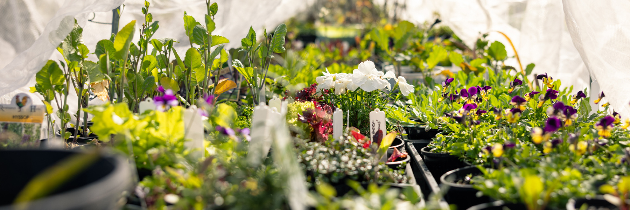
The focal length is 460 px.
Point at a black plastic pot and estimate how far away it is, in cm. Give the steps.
Location: (440, 162)
Edges: (422, 156), (465, 165)
Size in pixels = sqrt((465 - 422)**2 + (165 - 156)**2) = 44 px
True size ~ 7.9 cm
Distance = focal length * true size / size in pixels = 460 * 7.9 / 44 = 82.6 cm
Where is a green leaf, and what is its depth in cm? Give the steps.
Location: (55, 176)
Edges: (14, 202), (99, 150)
Size in pixels = sqrt((99 - 14)**2 + (202 - 150)**2) = 100 px
True size ~ 9.3 cm
Distance = focal length * true size / size in pixels = 460 * 9.3 / 100 = 42.8 cm
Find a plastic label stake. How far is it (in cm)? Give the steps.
Location: (193, 131)
Edges: (190, 106), (197, 157)
Size in pixels = sqrt((197 - 190)**2 + (157 - 106)**2) = 51 px
True size ~ 7.6 cm
Distance = focal length * true size / size in pixels = 460 * 7.6 / 51 = 68.5 cm
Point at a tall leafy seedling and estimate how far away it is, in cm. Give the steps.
Location: (263, 55)
Edges: (253, 102), (280, 24)
Size in pixels = sqrt((280 - 253)**2 + (102 - 24)**2) = 83 px
True size ~ 17.1 cm
Distance = focal length * true size / size in pixels = 460 * 17.1 / 83 = 94.8 cm
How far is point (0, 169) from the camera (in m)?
0.533
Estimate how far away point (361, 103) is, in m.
0.991
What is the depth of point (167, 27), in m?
1.175
